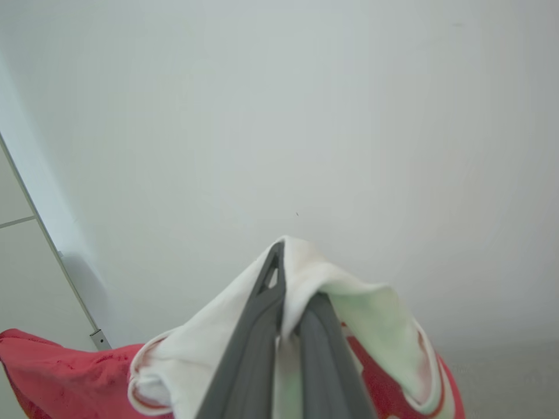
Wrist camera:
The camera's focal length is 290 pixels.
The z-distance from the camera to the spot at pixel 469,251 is 0.493 m.
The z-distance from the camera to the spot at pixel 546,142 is 0.416 m.
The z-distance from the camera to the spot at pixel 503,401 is 0.320 m.
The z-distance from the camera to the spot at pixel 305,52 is 0.463 m.
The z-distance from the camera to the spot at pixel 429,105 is 0.437 m.
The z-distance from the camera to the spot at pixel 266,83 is 0.498 m.
